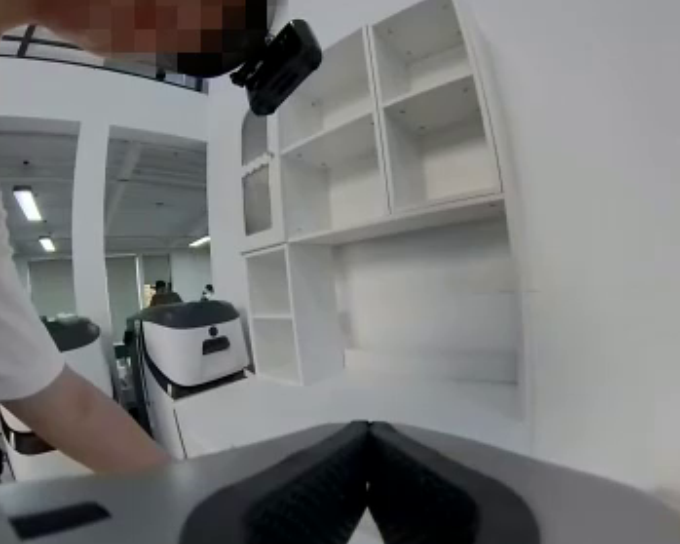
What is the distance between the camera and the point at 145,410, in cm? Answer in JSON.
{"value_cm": 142.8}
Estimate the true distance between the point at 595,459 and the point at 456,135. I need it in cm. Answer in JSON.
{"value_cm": 108.8}
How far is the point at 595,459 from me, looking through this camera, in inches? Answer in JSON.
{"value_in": 22.6}
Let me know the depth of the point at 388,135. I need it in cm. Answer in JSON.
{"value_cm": 74.6}
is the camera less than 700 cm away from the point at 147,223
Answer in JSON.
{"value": true}
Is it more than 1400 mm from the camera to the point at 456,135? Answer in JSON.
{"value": false}
